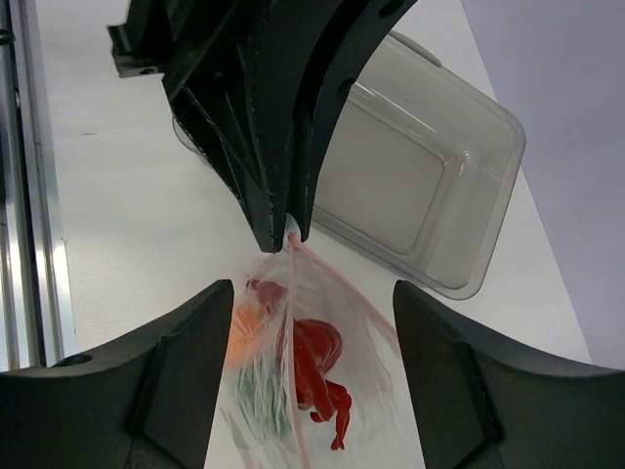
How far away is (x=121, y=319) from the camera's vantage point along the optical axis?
17.23 inches

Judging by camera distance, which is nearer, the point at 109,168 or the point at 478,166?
the point at 109,168

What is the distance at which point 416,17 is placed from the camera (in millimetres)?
686

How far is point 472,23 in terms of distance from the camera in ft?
2.342

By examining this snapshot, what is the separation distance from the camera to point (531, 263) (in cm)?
62.1

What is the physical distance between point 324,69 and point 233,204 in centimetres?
40.0

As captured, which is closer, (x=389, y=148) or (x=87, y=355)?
(x=87, y=355)

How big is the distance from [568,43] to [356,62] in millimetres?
598

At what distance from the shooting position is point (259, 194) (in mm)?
162

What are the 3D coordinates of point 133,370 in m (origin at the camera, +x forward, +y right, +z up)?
(0.069, -0.034, -0.024)

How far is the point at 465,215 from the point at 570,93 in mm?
238

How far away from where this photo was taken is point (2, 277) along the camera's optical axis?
16.35 inches

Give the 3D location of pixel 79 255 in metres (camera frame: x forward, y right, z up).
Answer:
(0.442, -0.276, -0.020)

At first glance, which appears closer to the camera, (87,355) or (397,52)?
(87,355)

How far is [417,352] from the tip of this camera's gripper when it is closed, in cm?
4.8

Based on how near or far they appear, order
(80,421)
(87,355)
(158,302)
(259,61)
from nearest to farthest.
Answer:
1. (80,421)
2. (87,355)
3. (259,61)
4. (158,302)

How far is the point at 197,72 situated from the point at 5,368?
432mm

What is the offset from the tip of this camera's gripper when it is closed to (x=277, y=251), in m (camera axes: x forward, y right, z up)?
(0.029, -0.016, 0.013)

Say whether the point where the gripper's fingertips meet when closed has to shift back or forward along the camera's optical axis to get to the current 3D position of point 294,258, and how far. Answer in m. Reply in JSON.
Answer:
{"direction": "forward", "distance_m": 0.036}

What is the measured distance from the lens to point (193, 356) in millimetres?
103

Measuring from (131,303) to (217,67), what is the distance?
383 mm

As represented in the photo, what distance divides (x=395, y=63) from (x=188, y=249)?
393mm

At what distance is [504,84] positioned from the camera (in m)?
0.669

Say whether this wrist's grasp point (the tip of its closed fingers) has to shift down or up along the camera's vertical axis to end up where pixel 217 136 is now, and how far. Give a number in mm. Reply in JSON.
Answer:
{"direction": "up", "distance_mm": 65}

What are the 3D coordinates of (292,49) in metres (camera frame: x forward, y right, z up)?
(0.105, -0.007, 0.052)

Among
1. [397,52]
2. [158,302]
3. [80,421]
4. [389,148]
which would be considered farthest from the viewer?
[389,148]

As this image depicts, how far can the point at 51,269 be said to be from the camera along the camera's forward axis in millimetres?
433
